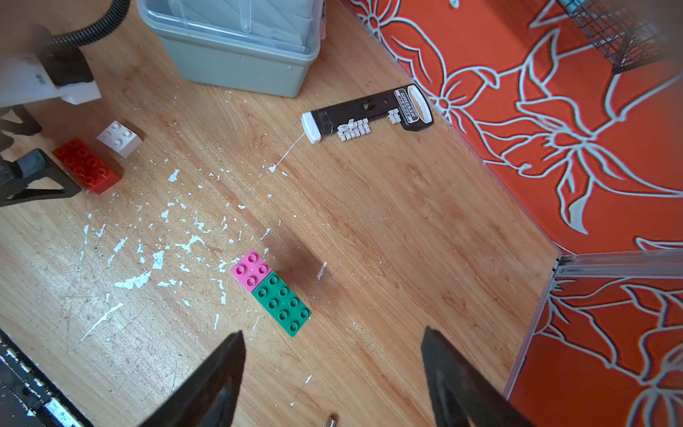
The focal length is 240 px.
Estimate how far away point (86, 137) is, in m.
0.324
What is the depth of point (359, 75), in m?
0.492
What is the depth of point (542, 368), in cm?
45.6
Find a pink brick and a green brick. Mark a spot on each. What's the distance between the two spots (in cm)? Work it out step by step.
Pink brick: pixel (251, 268), depth ≈ 26.0 cm
Green brick: pixel (282, 303), depth ≈ 26.1 cm
Difference across the image ≈ 4.9 cm
Depth difference = 26.1 - 26.0 = 0.1 cm
Straight-line distance = sqrt(difference across the image^2 + depth difference^2) = sqrt(4.9^2 + 0.1^2) = 4.9 cm
